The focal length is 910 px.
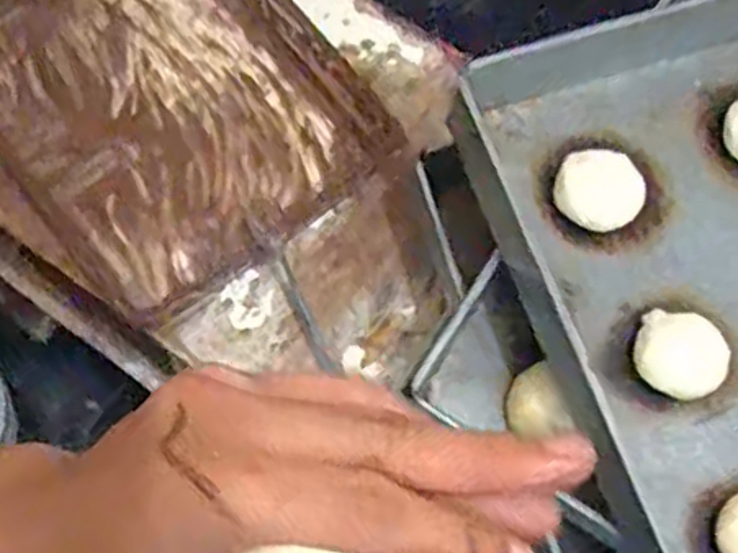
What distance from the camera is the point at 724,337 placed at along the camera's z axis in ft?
1.95

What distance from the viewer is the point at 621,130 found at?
2.207ft

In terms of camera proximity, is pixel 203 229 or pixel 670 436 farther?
pixel 203 229

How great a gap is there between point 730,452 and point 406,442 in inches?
15.91

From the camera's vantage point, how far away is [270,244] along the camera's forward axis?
0.75m

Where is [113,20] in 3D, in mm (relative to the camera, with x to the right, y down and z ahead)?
(-244, -245, 857)

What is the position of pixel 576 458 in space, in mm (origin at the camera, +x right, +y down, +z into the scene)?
(51, 46, 240)

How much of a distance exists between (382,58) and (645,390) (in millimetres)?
436

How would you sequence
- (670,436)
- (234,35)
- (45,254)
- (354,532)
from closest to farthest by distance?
1. (354,532)
2. (670,436)
3. (45,254)
4. (234,35)

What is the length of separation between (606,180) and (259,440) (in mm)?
442

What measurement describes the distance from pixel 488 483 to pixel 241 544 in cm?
6.6

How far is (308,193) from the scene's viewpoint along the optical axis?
836 mm

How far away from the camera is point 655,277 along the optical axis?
24.90 inches

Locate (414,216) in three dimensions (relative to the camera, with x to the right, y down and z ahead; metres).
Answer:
(0.037, -0.051, 0.812)

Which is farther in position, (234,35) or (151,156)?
(234,35)

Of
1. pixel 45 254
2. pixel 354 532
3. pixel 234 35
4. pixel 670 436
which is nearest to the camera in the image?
pixel 354 532

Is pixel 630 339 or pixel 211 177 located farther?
pixel 211 177

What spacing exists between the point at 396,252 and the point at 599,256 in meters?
0.22

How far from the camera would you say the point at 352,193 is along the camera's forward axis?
0.82m

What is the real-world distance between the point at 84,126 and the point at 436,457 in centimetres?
66.2

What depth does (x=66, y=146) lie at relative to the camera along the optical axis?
0.80 metres

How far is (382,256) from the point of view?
2.683ft

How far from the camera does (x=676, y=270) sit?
63.8 cm
